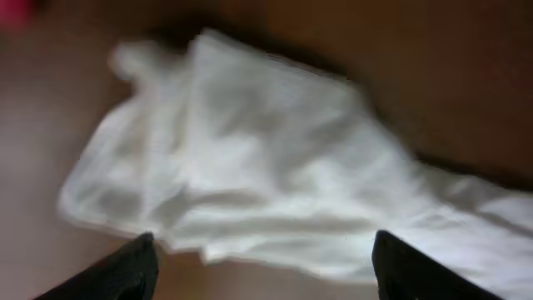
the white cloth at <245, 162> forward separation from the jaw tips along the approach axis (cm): 12.0
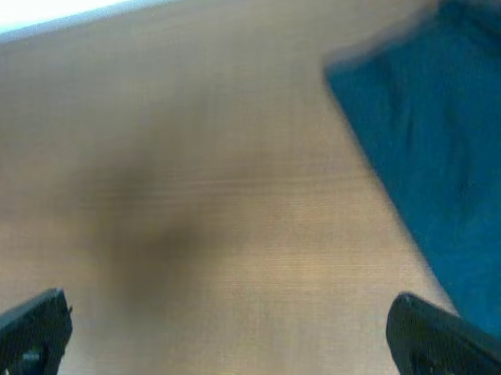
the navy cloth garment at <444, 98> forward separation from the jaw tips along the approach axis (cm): 28.6
